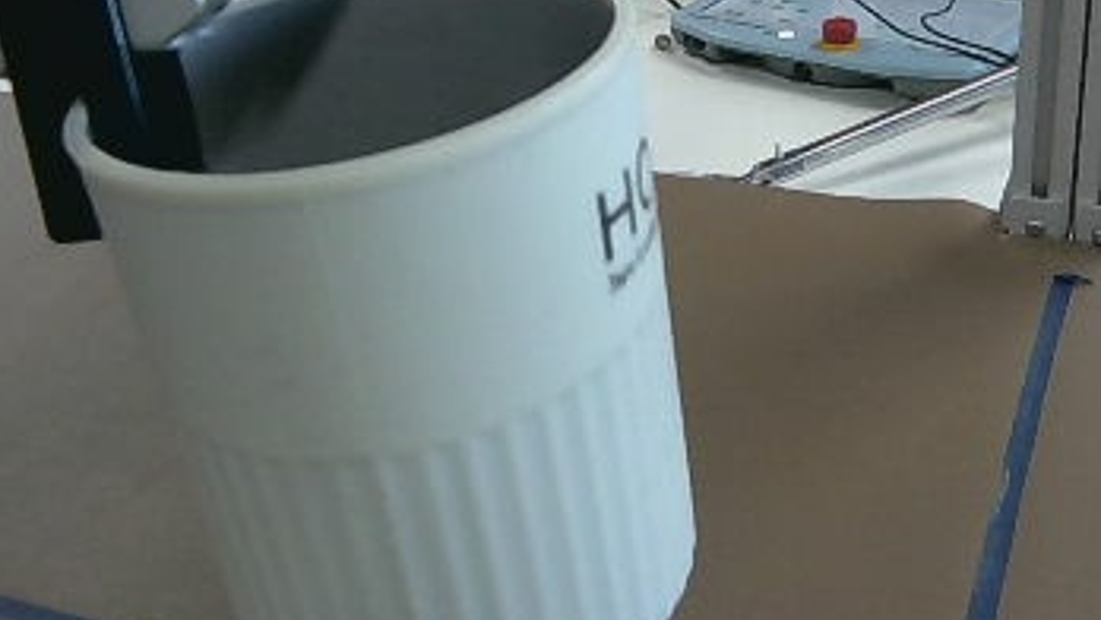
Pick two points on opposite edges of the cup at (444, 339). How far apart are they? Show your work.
Real span ≈ 8.7 cm
Opposite edges: (188, 432), (664, 260)
Span in pixels = √((664 - 188)² + (432 - 260)²) = 506 px
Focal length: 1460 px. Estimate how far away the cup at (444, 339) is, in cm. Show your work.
Depth = focal length · real span / span in pixels = 1460 · 8.7 / 506 = 25.1 cm
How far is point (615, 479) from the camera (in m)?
0.261
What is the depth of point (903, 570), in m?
0.530
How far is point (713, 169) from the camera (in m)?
1.067
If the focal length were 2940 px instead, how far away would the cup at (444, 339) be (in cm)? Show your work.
Depth = focal length · real span / span in pixels = 2940 · 8.7 / 506 = 50.5 cm
